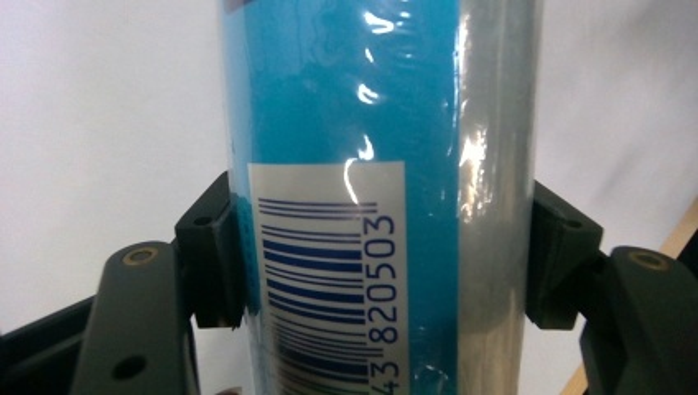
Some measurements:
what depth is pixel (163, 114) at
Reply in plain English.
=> Estimated at 5.7 in.
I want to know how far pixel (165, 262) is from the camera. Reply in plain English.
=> Close to 2.8 in.
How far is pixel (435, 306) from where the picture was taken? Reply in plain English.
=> The camera is 2.7 in from pixel (435, 306).
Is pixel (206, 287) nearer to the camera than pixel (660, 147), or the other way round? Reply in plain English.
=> That would be pixel (206, 287).
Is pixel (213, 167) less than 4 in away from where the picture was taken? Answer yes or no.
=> no
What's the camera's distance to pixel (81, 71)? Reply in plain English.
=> 5.5 in or so.
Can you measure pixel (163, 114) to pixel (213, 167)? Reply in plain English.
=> Estimated: 1.1 in.
